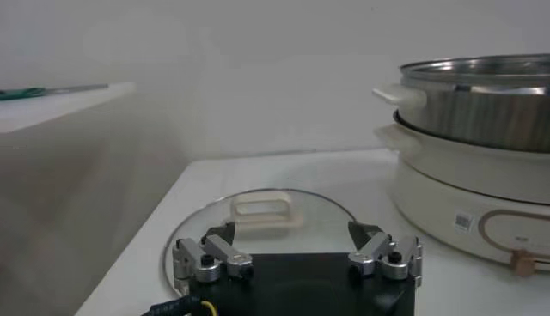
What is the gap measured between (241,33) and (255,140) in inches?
9.81

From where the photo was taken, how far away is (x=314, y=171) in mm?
621

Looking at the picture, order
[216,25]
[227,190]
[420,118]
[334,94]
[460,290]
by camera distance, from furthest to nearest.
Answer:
[334,94]
[216,25]
[227,190]
[420,118]
[460,290]

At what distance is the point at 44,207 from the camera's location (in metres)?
0.789

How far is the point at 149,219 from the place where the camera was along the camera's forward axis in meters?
0.486

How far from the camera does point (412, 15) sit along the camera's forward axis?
2.004 ft

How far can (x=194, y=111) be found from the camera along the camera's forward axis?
687mm

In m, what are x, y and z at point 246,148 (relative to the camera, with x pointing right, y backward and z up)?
(-0.081, -0.727, 0.030)

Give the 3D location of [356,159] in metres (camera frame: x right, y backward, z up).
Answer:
(0.185, -0.666, 0.003)

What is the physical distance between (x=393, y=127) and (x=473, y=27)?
1.389 feet

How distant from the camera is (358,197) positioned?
0.506 m

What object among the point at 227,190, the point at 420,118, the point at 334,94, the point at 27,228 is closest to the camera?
the point at 420,118

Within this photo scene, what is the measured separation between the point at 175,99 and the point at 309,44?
1.111 feet

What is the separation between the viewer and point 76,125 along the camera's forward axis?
0.695 meters

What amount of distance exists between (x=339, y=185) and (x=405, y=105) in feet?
0.790

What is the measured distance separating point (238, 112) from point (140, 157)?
287 millimetres

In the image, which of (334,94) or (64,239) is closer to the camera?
(334,94)

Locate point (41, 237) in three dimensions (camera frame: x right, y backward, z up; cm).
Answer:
(-70.0, -82.8, -22.7)

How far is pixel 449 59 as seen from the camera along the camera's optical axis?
1.583 ft

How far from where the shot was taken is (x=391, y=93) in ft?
1.189

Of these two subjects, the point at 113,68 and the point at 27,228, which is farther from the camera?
the point at 27,228

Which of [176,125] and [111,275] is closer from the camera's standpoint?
[111,275]

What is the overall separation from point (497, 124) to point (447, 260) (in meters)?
0.175
